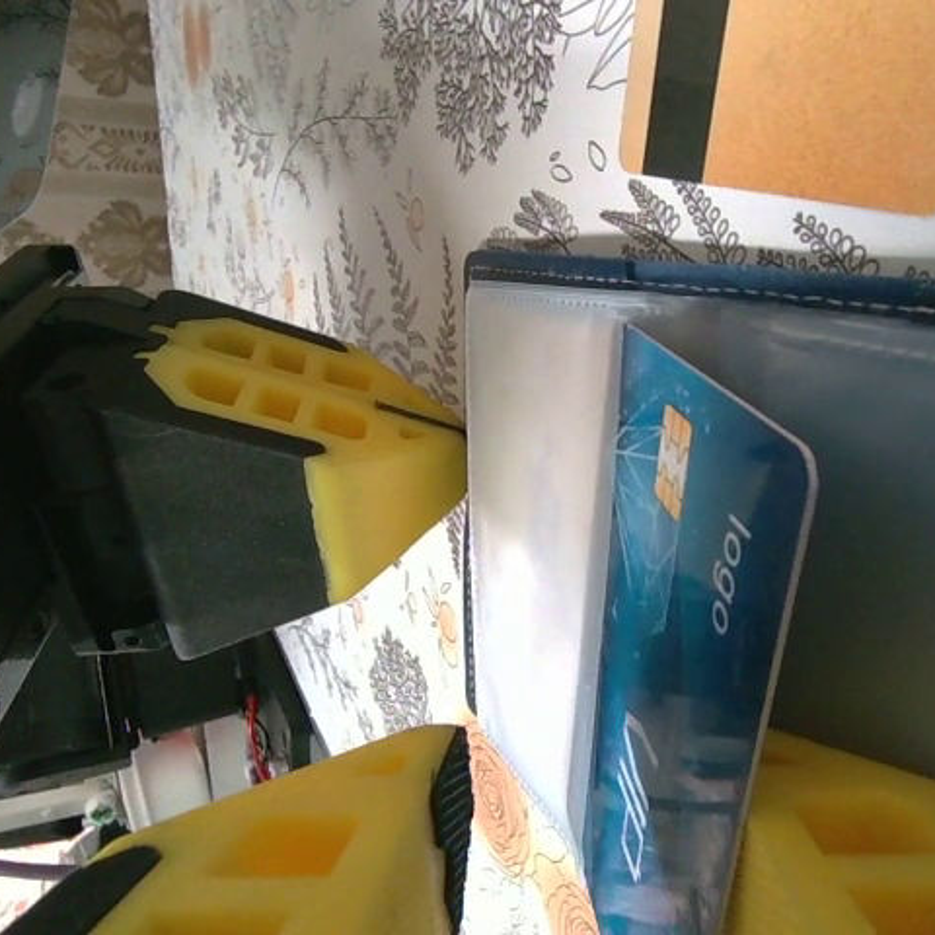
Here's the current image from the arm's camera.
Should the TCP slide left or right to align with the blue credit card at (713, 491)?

To grasp the blue credit card at (713, 491), the jaws have to slide right.

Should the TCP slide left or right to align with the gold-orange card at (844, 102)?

To grasp the gold-orange card at (844, 102), the jaws have to slide right.

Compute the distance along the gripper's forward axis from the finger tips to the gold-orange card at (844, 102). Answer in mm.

In the gripper's forward direction, the gap from the tips to the gold-orange card at (844, 102) measures 19 mm.

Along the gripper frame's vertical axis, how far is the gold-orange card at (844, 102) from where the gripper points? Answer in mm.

The gripper's vertical error to the gold-orange card at (844, 102), expressed in its own frame, is 73 mm up.

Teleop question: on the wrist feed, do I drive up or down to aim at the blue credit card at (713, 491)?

Seen from the hand camera, aiming at the blue credit card at (713, 491) calls for a shift up.

